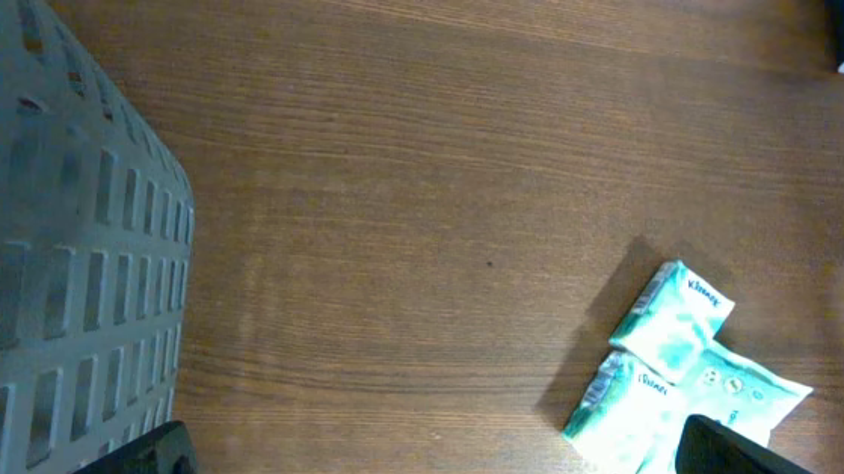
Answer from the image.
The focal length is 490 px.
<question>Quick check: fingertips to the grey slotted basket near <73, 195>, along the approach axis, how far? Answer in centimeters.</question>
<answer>7.2 centimeters</answer>
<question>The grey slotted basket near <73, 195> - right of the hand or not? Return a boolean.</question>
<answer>false</answer>
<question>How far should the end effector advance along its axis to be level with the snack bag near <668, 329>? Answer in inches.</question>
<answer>8.7 inches</answer>
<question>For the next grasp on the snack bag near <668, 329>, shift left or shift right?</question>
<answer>right</answer>
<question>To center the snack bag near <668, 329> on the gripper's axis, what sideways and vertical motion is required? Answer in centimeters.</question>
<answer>right 16.1 centimeters / down 11.5 centimeters</answer>
